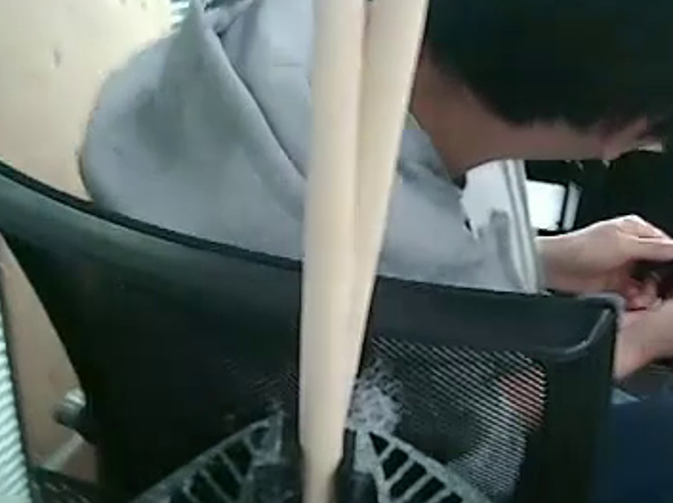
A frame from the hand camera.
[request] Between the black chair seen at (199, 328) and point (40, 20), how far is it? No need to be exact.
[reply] 64 cm
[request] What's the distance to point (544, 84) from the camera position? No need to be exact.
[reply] 39 cm
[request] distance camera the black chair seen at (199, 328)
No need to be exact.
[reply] 48 cm
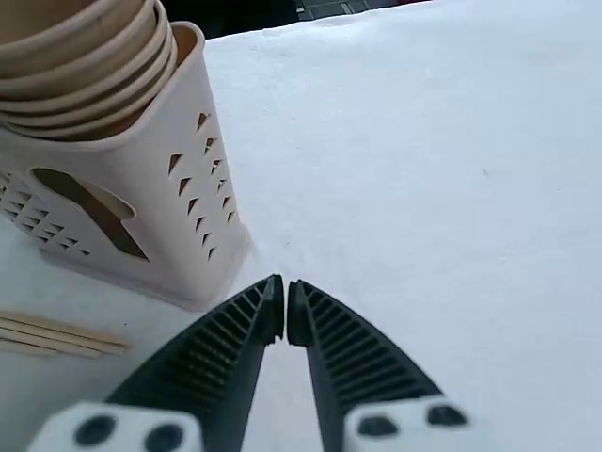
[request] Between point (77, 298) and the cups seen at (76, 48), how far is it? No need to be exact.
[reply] 20 cm
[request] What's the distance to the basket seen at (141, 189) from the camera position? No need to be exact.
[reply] 17 cm
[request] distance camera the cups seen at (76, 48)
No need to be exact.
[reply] 13 cm
